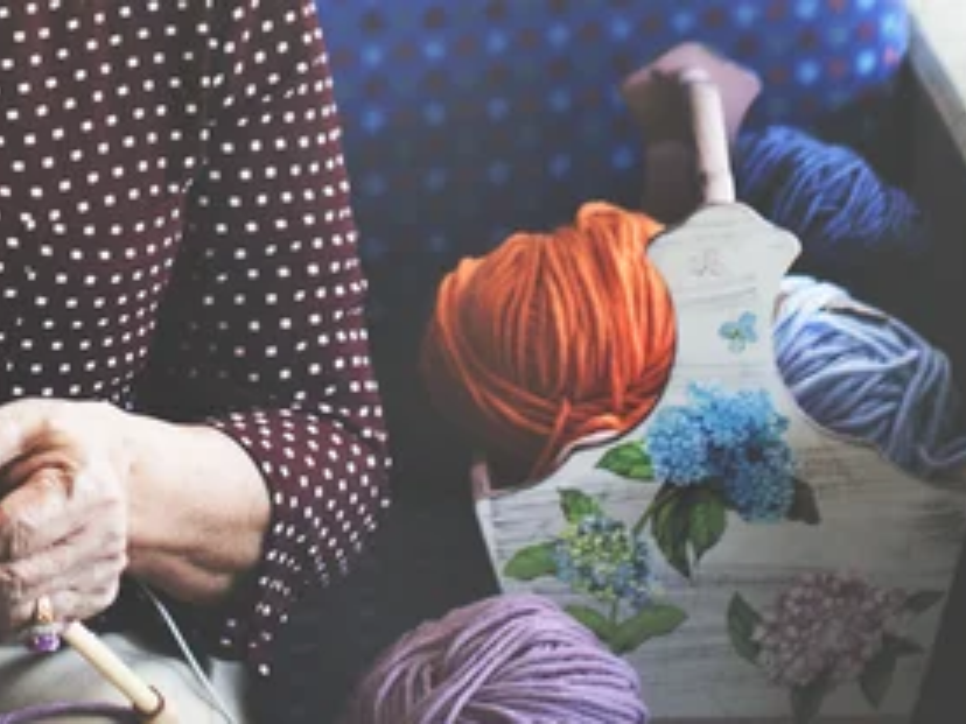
Camera distance of the ball of yarn at pixel (551, 341)? Report lengths in m. Reply in plain English.
The depth is 1.59 m.
How broad is the ball of yarn at pixel (551, 341)? Report lengths in m. Reply in plain English.
I'd say 0.13 m.
The blue yarn ball at pixel (827, 197) — real length? Report lengths in m. Reply in plain English.
Roughly 0.10 m at its longest.
